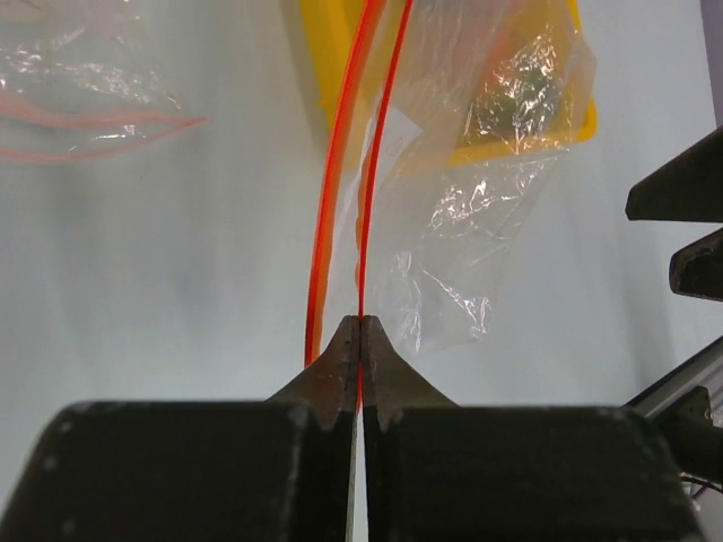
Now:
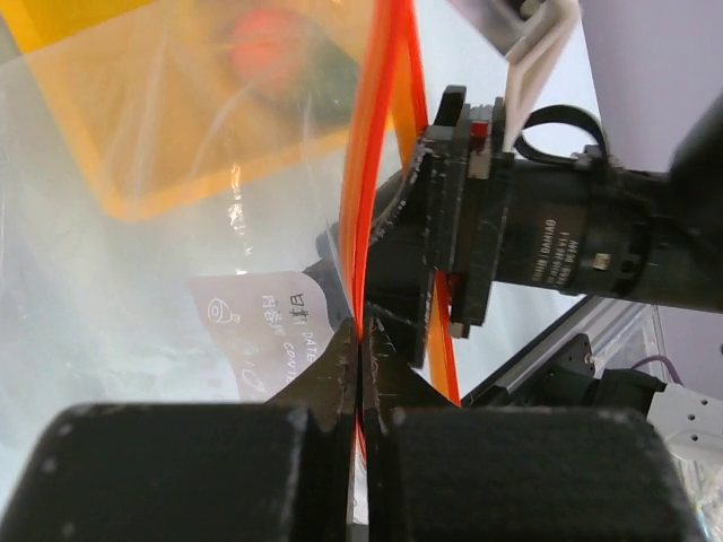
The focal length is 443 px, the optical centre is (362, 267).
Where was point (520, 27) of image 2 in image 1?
out of view
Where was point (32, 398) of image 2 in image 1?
[245, 342]
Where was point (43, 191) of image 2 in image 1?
[284, 154]
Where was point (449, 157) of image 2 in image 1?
out of view
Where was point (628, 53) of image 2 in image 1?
out of view
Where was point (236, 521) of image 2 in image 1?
on the gripper
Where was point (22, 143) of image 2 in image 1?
[275, 111]
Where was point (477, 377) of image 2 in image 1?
hidden
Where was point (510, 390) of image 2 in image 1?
hidden
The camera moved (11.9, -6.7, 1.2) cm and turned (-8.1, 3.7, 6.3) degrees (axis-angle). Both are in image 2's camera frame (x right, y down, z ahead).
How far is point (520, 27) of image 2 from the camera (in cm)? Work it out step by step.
Same point in image 1: out of view, so can't triangulate
Depth by eye ~ 15.2 cm
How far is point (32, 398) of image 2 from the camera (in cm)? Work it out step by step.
Same point in image 1: (245, 342)
Lens distortion: small
Corrected for the turn = (245, 342) rotated by (8.1, -3.7, -6.3) degrees = (222, 294)
Parallax in x = 222 - 32 = 190 px
Pixels from centre = 222 - 362 = -140 px
Depth = (focal length * move right - pixels from centre * move ahead) / parallax = (443 * 11.9 - (-140) * 1.2) / 190 = (5271.7 - (-168)) / 190 = 5439.7 / 190 = 28.6 cm
